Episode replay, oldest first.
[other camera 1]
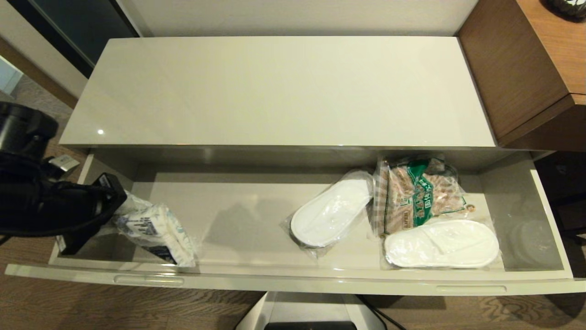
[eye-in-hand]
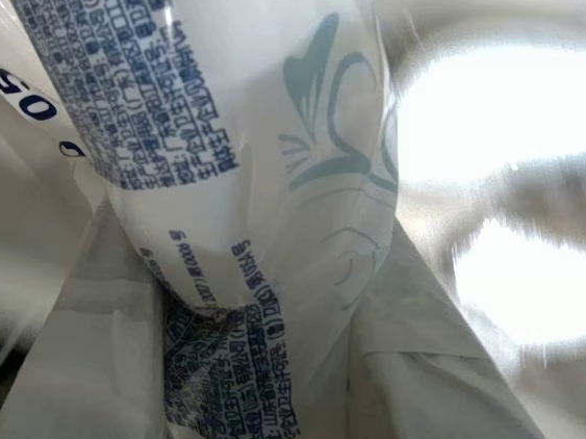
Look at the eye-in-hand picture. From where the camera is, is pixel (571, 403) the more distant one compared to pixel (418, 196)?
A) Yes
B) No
A)
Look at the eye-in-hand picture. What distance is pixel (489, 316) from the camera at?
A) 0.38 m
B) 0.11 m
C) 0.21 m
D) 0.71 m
D)
